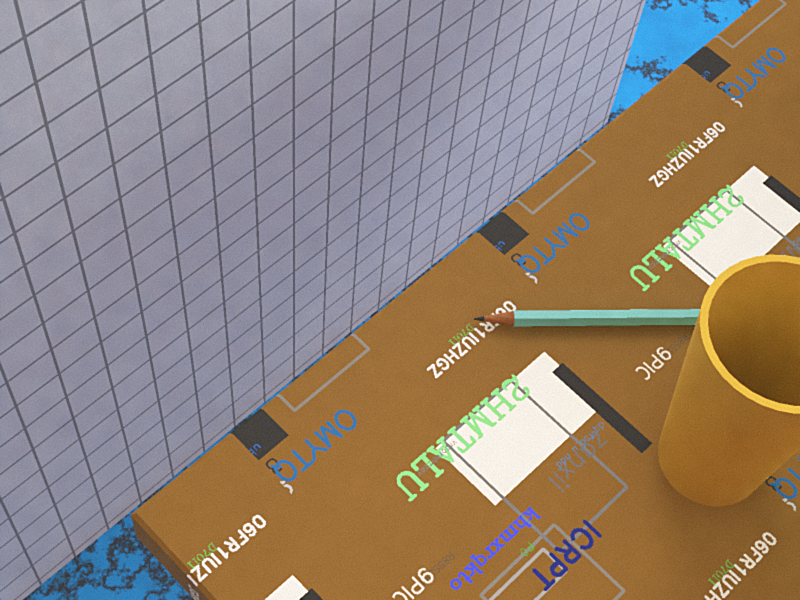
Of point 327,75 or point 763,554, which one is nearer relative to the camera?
point 763,554

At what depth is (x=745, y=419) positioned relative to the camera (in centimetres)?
52.0

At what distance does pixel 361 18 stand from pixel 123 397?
1.292 feet

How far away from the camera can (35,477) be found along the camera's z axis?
121.9 centimetres

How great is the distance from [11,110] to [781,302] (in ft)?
1.628

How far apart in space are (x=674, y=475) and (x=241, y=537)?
0.598 feet

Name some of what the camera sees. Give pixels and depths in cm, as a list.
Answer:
- cup [718,412]: 53.0 cm

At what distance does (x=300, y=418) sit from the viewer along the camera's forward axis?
24.21 inches

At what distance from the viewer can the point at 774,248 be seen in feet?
2.210

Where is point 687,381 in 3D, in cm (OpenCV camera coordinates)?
(11.0, 3.1, 54.6)

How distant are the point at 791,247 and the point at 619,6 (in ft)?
2.801

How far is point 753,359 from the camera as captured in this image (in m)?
0.588

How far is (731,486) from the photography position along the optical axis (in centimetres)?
58.1

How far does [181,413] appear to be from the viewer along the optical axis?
1.359 meters

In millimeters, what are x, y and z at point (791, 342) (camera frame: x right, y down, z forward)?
(155, 17, 569)

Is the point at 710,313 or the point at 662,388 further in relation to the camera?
the point at 662,388

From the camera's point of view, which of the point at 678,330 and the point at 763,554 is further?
the point at 678,330

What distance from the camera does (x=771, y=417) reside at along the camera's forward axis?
51.0 centimetres
